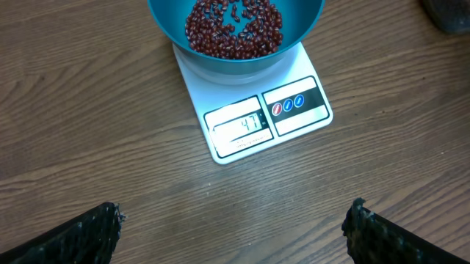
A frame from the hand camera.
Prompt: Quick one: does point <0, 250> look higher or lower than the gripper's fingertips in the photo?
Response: lower

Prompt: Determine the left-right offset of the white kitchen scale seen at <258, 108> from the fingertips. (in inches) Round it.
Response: right 1 in

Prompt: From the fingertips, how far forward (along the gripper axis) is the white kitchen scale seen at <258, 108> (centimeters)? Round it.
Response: 19 cm

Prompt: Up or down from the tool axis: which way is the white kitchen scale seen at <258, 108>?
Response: down

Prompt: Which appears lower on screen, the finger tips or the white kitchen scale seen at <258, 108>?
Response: the finger tips

